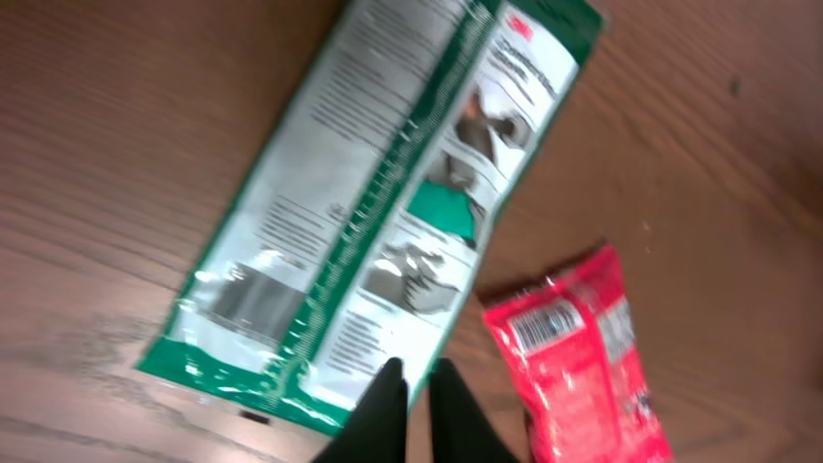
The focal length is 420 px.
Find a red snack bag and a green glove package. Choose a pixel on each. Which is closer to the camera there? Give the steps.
Red snack bag: at (561, 328), depth ≈ 24.7 cm
Green glove package: at (327, 288), depth ≈ 21.7 cm
Comparison: 21.7 < 24.7
Answer: green glove package
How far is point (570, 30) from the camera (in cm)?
25.1
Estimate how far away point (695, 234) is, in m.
0.324
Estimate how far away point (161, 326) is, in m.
0.205
